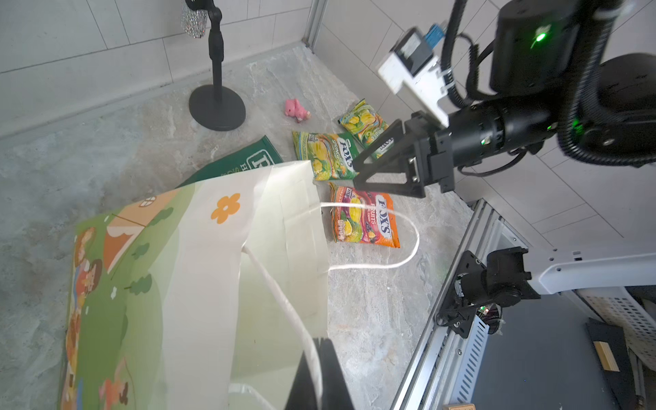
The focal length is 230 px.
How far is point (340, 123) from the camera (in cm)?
63.5
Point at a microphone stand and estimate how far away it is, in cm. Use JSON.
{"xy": [217, 108], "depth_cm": 49.9}
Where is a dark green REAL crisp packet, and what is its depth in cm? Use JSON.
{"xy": [258, 155], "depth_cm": 47.9}
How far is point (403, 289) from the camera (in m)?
0.496
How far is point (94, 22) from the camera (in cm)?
36.3
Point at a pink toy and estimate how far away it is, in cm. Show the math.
Position in the image: (295, 110)
Edge pixels: (286, 101), (303, 120)
Apparent size = sqrt((303 - 286)**2 + (120 - 101)**2) = 25 px
Physical size ~ 6.1 cm
Depth = focal length * physical size / apparent size = 230 * 6.1 / 25 = 56.1 cm
